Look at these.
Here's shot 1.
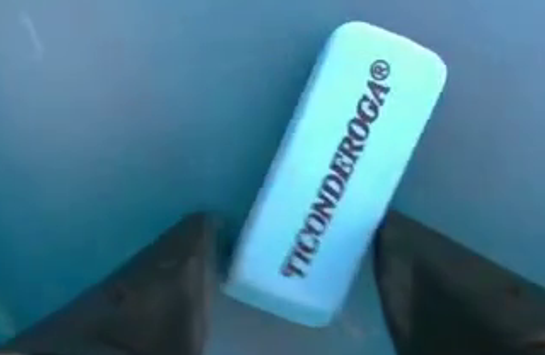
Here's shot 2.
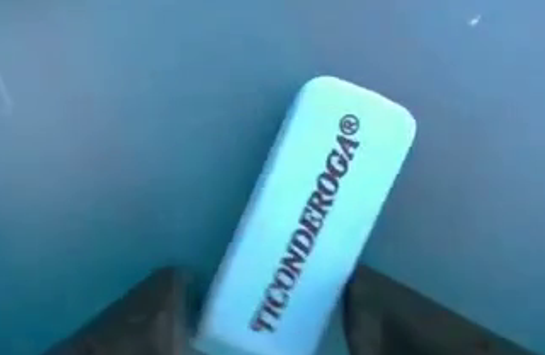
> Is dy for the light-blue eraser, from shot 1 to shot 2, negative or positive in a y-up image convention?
negative
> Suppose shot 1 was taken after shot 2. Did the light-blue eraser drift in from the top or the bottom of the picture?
the bottom
